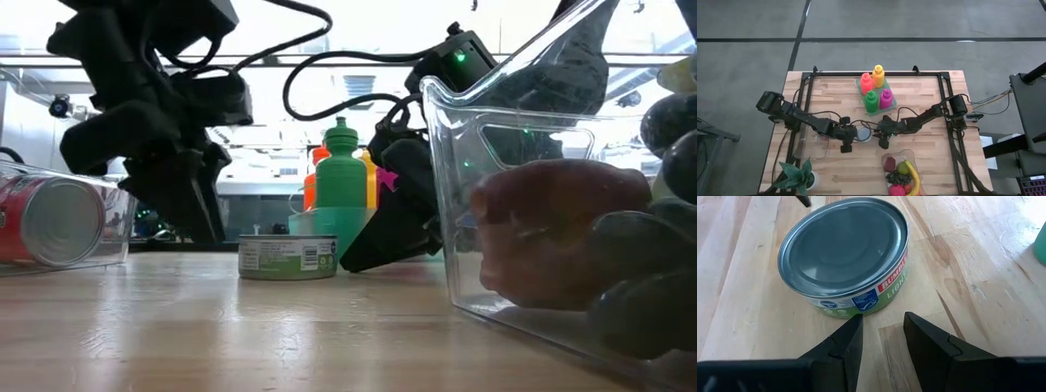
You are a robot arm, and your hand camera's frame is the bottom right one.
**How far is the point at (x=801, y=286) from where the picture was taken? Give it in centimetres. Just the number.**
10.1

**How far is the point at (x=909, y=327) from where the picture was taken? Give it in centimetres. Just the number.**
9.4

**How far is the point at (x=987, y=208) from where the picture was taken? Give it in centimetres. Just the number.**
14.6

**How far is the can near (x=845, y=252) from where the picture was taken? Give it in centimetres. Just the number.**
11.0

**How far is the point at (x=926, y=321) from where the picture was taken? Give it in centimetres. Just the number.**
9.1

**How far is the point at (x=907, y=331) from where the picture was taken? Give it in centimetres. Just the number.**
10.0

